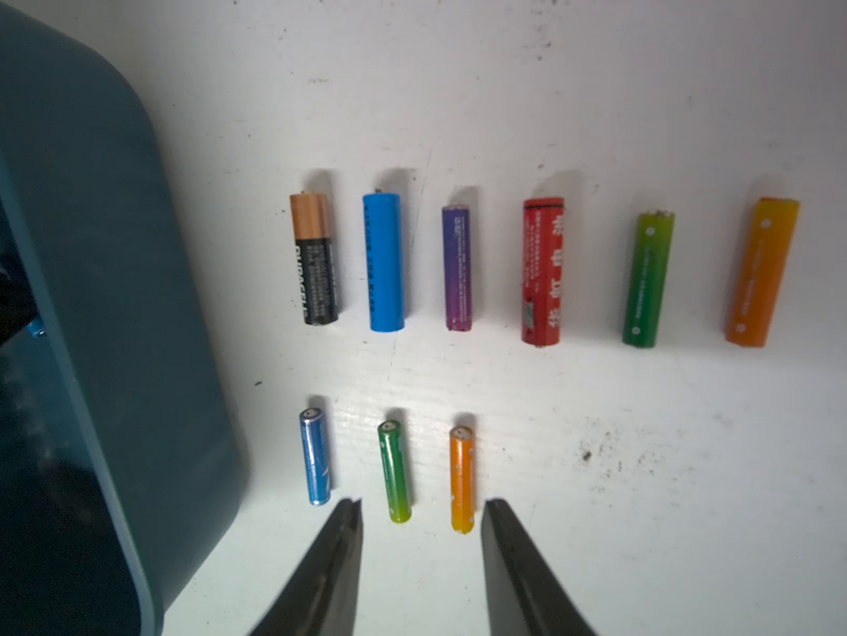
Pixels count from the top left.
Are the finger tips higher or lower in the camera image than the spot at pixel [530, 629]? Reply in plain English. The finger tips are higher in the camera image.
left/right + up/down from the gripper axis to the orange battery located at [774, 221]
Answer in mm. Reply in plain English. The alignment correction needed for the orange battery located at [774, 221] in the tool frame is 109mm to the right and 64mm up.
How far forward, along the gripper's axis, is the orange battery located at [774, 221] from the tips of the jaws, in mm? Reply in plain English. Only counting the approach direction, the orange battery located at [774, 221] is forward of the fingertip plane by 47mm.
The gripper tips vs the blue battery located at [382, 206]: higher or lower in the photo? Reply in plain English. In the photo, the gripper tips appear lower than the blue battery located at [382, 206].
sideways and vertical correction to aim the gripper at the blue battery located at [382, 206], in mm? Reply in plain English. The gripper is lined up with the blue battery located at [382, 206] once it moves 12mm to the left and 64mm up.
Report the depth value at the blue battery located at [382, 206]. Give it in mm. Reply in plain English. The camera sees the blue battery located at [382, 206] at a depth of 128mm.
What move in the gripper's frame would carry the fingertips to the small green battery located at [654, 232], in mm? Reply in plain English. In the end effector's own frame, reaching the small green battery located at [654, 232] takes a move of 77mm to the right, 59mm up and 52mm forward.
